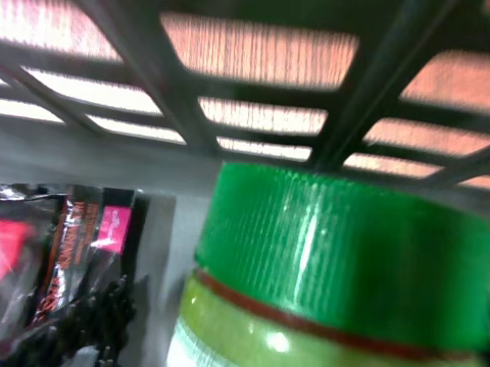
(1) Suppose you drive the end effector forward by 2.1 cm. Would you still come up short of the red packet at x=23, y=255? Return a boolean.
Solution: false
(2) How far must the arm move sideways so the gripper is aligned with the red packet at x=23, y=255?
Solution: 8 cm left
